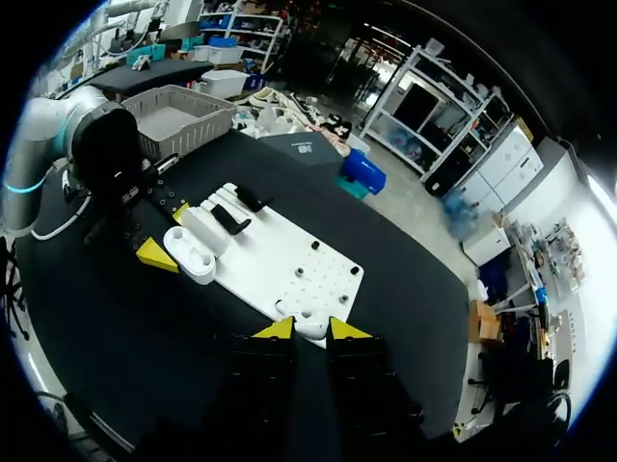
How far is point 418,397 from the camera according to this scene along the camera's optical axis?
257 mm

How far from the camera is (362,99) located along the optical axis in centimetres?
335.5

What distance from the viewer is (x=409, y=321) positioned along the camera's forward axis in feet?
1.120

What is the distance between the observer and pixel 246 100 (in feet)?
3.071

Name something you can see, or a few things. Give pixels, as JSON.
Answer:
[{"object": "earbud", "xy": [310, 324]}]

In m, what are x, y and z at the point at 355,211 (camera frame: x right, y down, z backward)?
(0.097, -0.070, -0.451)

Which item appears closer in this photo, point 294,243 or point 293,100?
point 294,243

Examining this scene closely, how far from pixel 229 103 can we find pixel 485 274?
3.049 meters

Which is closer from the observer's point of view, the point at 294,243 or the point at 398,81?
the point at 294,243

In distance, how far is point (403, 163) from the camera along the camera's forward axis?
284.5 cm

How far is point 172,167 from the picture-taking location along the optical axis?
0.327 metres

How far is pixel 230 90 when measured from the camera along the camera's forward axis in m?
1.267

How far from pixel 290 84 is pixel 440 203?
11.670 feet

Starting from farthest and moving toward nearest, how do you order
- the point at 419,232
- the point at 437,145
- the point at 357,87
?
1. the point at 357,87
2. the point at 437,145
3. the point at 419,232

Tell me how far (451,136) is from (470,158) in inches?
16.85

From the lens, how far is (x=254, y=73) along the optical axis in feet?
7.568

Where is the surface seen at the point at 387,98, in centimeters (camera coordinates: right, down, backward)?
(105.9, -204.3, -222.7)

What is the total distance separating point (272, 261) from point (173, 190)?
23.5cm
